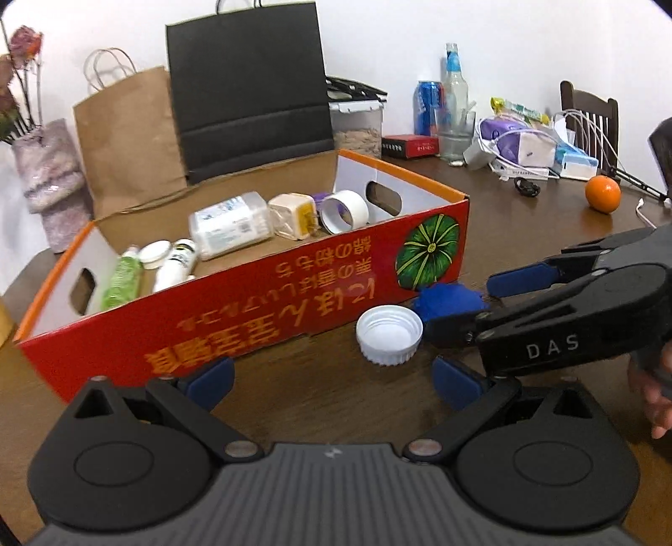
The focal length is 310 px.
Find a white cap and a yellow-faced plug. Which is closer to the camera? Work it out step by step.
White cap: pixel (389, 333), depth ≈ 18.4 cm
Yellow-faced plug: pixel (294, 216), depth ≈ 30.4 cm
Depths: 18.4 < 30.4
Closer: white cap
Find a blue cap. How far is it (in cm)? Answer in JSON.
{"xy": [447, 300], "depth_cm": 19.8}
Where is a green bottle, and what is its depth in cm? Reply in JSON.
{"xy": [122, 277], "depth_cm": 24.6}
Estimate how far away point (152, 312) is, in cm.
14.3
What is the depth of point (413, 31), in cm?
52.2
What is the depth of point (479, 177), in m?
0.472
